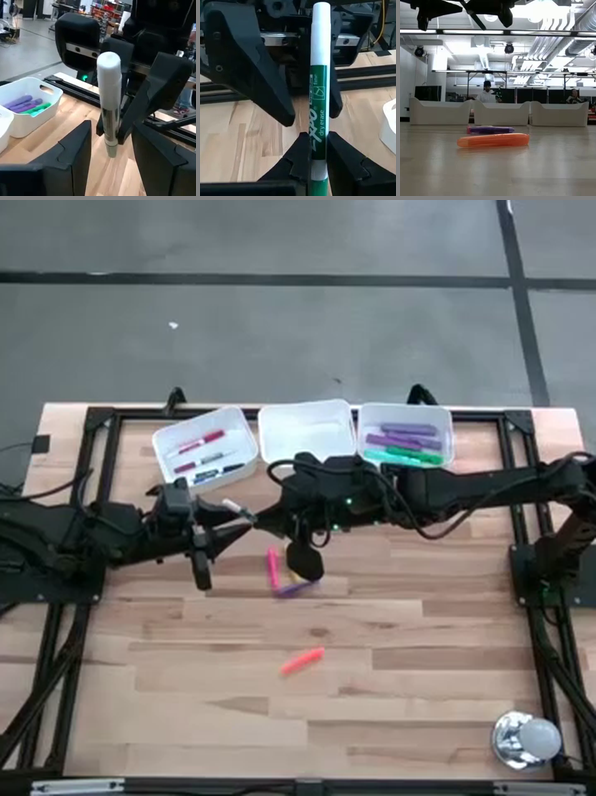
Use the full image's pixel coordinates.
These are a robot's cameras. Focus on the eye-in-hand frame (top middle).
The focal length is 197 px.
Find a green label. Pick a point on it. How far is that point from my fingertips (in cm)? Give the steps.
Where the fingertips would meet: pixel (319, 140), depth ≈ 10.9 cm
Green label: pixel (316, 88), depth ≈ 9.5 cm
Ahead = object depth − fingertip depth = 9.5 − 10.9 = -1.4 cm
Right of the fingertips ≈ -0.3 cm
Down from the fingertips ≈ -2.7 cm
Straight-line distance = √(ahead² + right² + down²) = √((-1.4)² + (-0.3)² + (-2.7)²) = 3.1 cm
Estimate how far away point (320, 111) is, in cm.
9.5
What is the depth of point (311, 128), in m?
0.096
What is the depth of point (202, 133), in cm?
46.4
